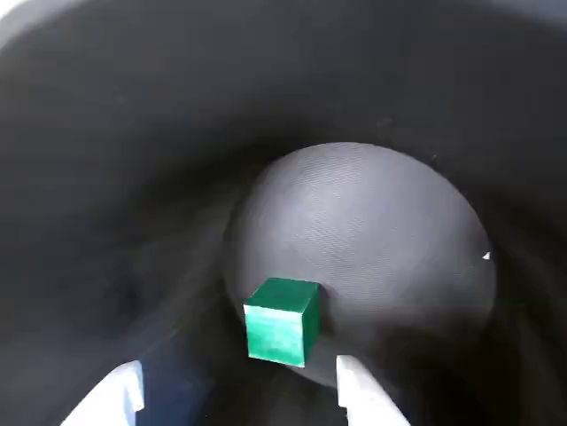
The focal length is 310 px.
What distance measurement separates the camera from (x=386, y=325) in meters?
0.122

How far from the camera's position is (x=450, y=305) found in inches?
4.43

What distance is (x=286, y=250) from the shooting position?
0.409 feet

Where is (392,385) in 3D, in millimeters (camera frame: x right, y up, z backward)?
(56, -64, -129)

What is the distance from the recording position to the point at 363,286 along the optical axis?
12.0cm

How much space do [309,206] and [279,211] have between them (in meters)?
0.012

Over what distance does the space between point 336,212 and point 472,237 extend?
0.045 m

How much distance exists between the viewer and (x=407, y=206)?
0.106 m

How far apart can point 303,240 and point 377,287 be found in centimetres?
3.3

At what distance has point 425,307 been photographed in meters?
0.115

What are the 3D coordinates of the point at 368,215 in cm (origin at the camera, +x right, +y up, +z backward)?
(3.9, 0.6, -11.1)

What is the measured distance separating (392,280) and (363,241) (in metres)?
0.019

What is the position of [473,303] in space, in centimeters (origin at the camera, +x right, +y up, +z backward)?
(7.6, -2.5, -11.0)

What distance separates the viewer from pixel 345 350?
0.131 m

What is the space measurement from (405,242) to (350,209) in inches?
0.89

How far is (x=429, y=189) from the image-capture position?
0.335ft

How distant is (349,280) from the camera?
0.121 meters
